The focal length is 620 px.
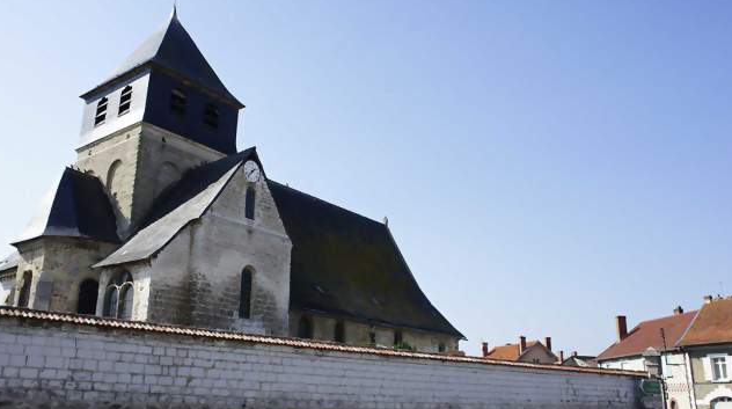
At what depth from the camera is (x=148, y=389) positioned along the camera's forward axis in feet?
29.1

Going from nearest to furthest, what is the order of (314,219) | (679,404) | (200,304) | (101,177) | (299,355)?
(299,355), (200,304), (101,177), (314,219), (679,404)

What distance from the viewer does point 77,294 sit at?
1681 cm

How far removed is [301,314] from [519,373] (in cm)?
768

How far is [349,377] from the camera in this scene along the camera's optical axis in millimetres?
11201

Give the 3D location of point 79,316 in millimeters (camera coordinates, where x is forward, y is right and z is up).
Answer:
(8532, -3986, -1563)

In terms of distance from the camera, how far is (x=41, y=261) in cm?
1676

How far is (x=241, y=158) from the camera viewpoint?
18.2m

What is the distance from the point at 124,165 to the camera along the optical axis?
1950 centimetres

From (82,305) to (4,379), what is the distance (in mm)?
9902

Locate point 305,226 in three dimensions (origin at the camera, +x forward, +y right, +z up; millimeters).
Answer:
(23737, -2349, -851)

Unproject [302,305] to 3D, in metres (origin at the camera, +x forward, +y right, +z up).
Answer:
(19.54, -2.01, -3.20)

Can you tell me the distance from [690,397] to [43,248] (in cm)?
2784

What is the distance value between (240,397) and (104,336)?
7.68 feet

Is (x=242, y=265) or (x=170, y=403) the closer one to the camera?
(x=170, y=403)

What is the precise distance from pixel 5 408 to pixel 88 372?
1071mm

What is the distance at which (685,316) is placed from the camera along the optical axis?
33.9m

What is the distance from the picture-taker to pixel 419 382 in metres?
12.3

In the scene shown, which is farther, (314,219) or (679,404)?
(679,404)

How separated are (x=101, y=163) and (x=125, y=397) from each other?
536 inches

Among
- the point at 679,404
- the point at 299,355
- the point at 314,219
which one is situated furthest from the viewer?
the point at 679,404

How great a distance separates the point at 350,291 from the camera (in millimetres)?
22825
